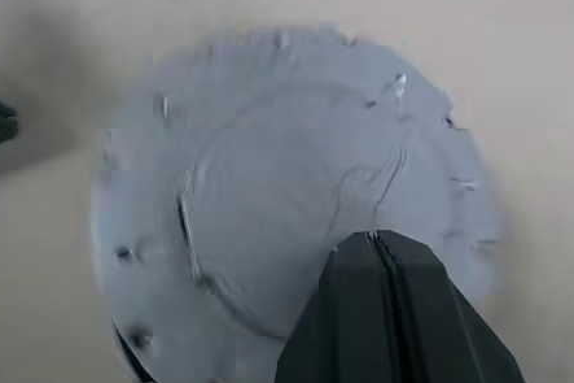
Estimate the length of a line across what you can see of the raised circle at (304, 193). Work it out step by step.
Physical span ≈ 8.6 cm
Endpoints: (113, 324), (446, 97)
Apparent span = √((446 − 113)² + (324 − 97)²) = 403 px
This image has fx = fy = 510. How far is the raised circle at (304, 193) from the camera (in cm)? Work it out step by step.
Depth = focal length × physical span ÷ apparent span = 510 × 8.6 ÷ 403 = 10.9 cm
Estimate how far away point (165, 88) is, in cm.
11.0
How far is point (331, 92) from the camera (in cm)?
11.4
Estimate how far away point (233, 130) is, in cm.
10.9
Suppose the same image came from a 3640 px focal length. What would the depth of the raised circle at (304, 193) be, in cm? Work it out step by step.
Depth = focal length × physical span ÷ apparent span = 3640 × 8.6 ÷ 403 = 77.7 cm
